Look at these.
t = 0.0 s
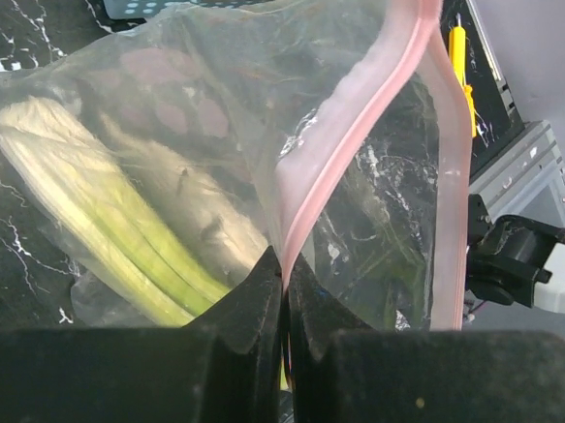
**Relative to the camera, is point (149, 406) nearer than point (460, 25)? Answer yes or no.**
yes

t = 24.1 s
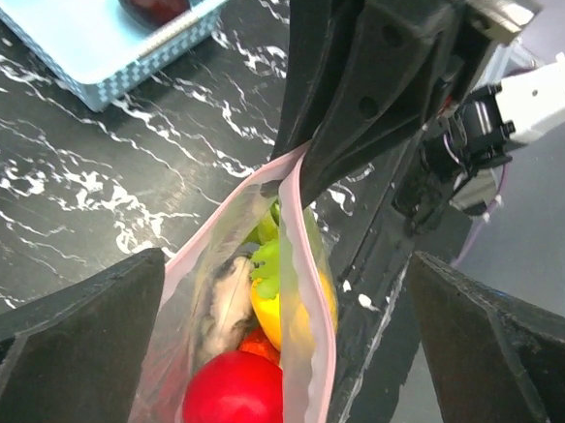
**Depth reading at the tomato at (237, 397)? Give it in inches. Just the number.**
11.1

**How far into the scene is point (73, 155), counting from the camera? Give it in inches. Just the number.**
18.1

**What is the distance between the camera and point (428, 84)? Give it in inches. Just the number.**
5.9

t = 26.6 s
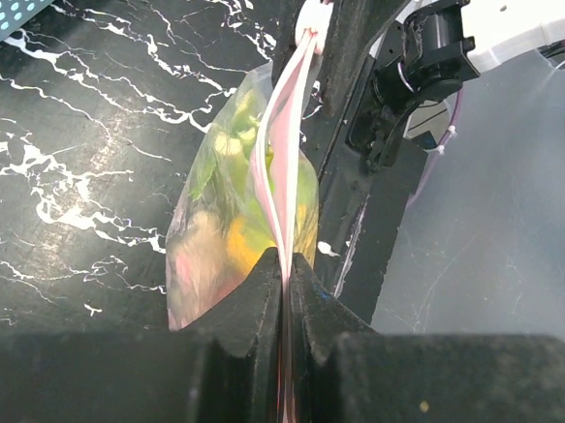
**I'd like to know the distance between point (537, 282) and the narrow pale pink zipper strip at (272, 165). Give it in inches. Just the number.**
24.0

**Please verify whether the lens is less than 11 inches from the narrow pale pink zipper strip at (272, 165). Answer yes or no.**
yes

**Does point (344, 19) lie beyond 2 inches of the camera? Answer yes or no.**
yes

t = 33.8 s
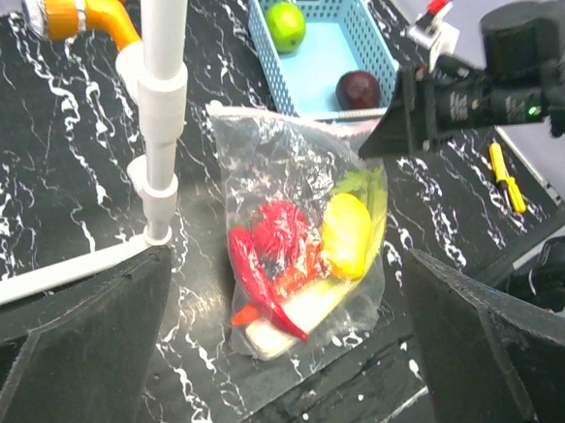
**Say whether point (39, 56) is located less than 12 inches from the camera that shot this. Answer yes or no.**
no

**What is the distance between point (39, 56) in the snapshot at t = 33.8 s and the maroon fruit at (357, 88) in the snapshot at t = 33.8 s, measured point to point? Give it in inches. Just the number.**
19.8

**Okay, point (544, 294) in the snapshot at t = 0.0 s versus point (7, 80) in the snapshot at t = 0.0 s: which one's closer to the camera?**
point (7, 80) in the snapshot at t = 0.0 s

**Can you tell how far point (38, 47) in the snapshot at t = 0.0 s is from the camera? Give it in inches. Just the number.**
13.2

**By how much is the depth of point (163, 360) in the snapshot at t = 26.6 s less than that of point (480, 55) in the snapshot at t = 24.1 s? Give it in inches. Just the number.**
4.5

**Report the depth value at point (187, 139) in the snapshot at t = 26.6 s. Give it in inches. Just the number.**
17.4

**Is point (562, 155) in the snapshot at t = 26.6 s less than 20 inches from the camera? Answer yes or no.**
no

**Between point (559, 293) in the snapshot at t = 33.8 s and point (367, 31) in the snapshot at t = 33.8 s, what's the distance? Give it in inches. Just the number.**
20.9

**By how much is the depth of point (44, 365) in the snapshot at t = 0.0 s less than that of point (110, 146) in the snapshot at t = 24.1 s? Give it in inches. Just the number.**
17.4

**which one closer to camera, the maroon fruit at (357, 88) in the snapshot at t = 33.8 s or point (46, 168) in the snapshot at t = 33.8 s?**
point (46, 168) in the snapshot at t = 33.8 s

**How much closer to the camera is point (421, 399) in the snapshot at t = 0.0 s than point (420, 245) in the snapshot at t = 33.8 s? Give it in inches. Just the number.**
24.9

